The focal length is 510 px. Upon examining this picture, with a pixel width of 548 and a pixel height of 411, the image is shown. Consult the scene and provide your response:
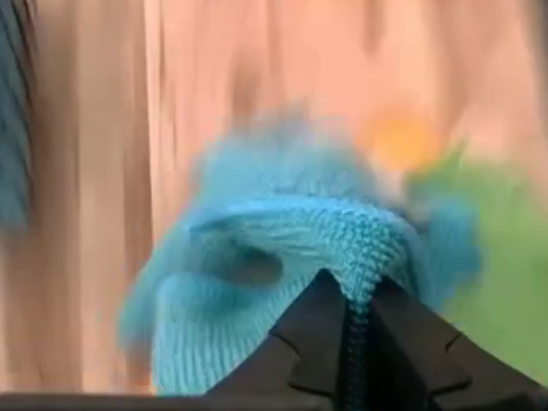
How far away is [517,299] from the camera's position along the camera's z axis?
300 millimetres

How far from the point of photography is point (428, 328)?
75 millimetres

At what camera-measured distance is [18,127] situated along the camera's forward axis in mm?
314

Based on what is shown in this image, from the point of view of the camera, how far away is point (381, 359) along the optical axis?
0.079 metres

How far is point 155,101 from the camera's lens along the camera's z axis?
0.363 meters

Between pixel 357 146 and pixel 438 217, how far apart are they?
8.6cm

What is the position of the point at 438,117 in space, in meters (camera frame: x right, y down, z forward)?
(0.128, -0.068, 0.389)

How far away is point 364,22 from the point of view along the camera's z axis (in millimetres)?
400

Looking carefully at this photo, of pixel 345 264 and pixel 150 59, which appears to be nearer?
pixel 345 264

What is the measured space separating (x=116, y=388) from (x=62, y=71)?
0.212 m

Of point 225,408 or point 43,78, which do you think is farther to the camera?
point 43,78

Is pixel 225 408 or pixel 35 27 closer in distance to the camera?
pixel 225 408

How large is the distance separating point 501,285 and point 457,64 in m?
0.190

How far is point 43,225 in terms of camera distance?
1.094ft

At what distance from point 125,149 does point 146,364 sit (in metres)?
0.141

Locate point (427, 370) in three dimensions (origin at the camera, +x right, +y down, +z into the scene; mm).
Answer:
(19, 21, 63)

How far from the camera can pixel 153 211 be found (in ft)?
1.130

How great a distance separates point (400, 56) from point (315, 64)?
0.070 m

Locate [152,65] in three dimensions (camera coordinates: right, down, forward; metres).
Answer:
(-0.085, -0.099, 0.368)

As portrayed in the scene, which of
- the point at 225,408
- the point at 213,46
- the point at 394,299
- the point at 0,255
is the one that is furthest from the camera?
the point at 213,46

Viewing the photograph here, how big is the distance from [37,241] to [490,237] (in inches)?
11.30

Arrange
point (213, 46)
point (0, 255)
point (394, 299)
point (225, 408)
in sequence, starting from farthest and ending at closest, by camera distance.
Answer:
point (213, 46) → point (0, 255) → point (394, 299) → point (225, 408)

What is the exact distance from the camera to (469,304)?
298 millimetres
